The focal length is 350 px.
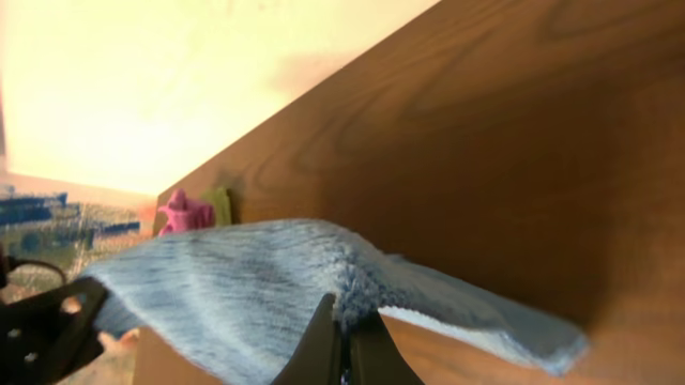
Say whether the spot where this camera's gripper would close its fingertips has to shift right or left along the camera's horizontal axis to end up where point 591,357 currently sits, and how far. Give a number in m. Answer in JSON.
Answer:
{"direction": "right", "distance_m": 0.152}

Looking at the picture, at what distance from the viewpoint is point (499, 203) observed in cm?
26.5

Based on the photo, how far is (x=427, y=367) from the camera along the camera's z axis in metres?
0.285

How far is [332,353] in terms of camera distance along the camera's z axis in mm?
62

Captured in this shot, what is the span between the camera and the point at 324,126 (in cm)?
45.5

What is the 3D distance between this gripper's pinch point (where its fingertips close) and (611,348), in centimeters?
19.9

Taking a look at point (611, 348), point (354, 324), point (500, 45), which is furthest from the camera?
point (500, 45)

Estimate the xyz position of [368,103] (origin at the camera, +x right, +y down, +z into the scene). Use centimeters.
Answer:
(3.4, -10.1, 39.9)

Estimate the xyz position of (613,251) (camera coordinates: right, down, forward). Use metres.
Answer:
(0.165, 0.037, 0.207)

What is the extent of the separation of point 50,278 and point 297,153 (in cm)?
102.5

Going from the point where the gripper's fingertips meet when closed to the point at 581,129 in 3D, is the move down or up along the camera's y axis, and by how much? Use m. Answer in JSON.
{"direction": "up", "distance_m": 0.076}

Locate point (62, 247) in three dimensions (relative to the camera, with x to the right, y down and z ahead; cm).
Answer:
(-85.9, 17.5, 106.6)

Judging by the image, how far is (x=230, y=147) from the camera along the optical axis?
68.5 centimetres

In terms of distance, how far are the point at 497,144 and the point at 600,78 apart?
7.7 cm

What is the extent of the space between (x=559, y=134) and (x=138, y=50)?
52.8 cm

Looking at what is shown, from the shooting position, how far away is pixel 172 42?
468mm

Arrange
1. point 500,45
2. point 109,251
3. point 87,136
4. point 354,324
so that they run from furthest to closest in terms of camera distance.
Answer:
point 109,251, point 87,136, point 500,45, point 354,324

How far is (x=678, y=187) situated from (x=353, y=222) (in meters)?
0.259

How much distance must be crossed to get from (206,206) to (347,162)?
0.960 feet

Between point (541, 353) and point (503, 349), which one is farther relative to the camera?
point (503, 349)

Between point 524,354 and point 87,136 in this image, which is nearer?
point 524,354

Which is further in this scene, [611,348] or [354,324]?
[611,348]

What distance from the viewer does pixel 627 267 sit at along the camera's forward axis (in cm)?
20.1

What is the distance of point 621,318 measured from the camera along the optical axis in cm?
19.9

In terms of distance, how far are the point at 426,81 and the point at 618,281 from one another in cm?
22.6

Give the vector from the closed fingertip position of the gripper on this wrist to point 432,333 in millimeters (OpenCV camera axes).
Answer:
(78, 83, 193)

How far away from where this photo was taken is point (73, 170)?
3.270ft
